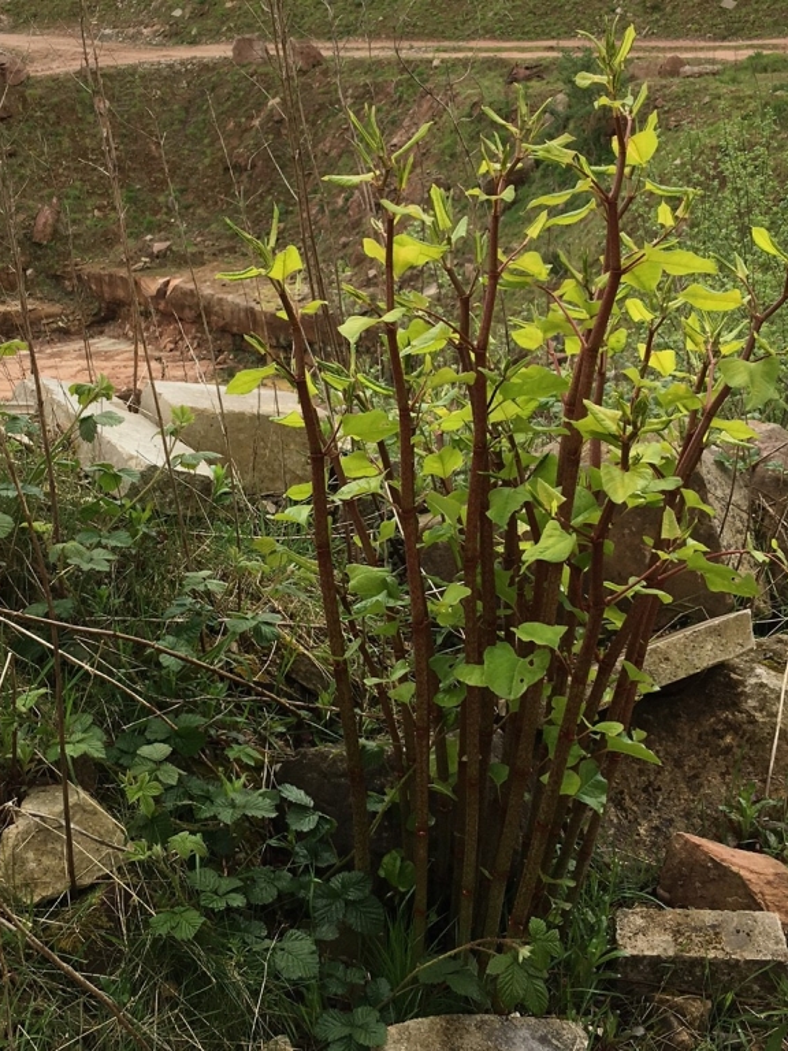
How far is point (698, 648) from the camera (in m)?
2.422
